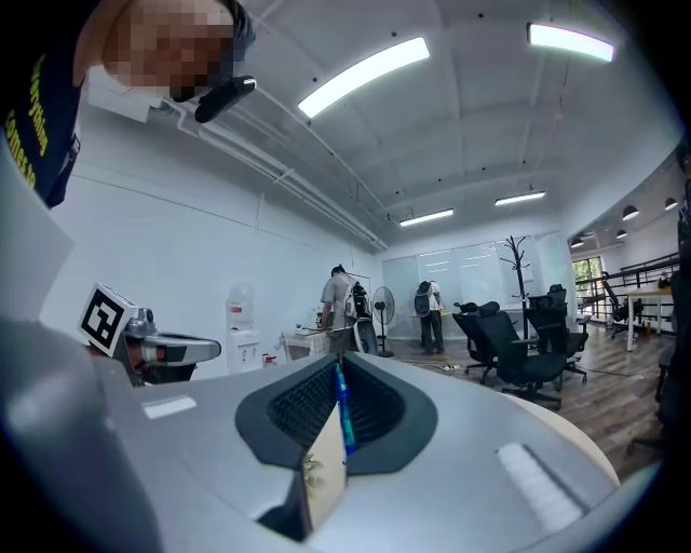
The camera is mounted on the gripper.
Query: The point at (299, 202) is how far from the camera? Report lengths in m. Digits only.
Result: 2.76
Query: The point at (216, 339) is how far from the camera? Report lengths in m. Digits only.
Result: 1.42
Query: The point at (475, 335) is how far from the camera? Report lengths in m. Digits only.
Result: 1.61
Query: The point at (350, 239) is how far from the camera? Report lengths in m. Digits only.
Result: 4.05
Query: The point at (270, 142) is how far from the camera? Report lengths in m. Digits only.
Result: 2.04
